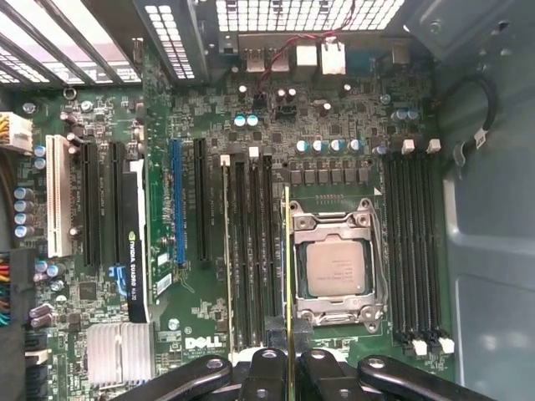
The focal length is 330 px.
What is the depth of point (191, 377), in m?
0.094
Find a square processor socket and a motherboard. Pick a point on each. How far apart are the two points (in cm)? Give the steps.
Square processor socket: pixel (335, 259), depth: about 24.5 cm
Motherboard: pixel (190, 217), depth: about 24.7 cm
Gap in the image plane: about 11.2 cm
Depth gap = 24.7 - 24.5 = 0.2 cm
Straight-line distance = sqrt(gap in the image plane^2 + depth gap^2) = sqrt(11.2^2 + 0.2^2) = 11.2 cm
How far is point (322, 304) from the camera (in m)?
0.244
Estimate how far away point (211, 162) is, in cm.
24.9
